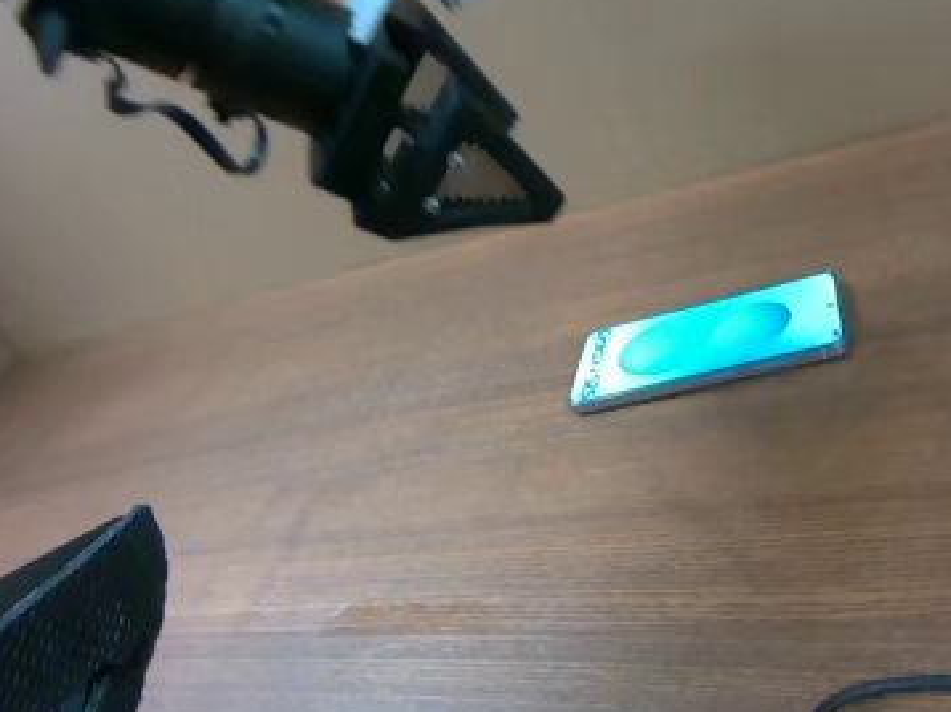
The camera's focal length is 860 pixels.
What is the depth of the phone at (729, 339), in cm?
45.4
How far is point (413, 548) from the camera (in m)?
0.409
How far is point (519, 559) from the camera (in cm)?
37.3
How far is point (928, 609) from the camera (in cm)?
27.7
